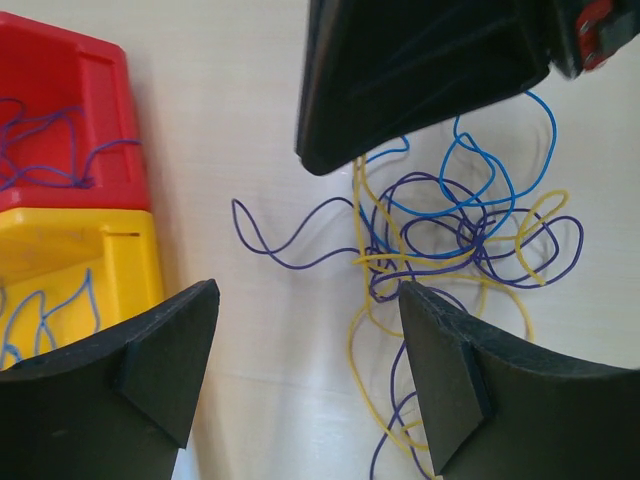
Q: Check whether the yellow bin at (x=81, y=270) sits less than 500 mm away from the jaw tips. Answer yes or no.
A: Yes.
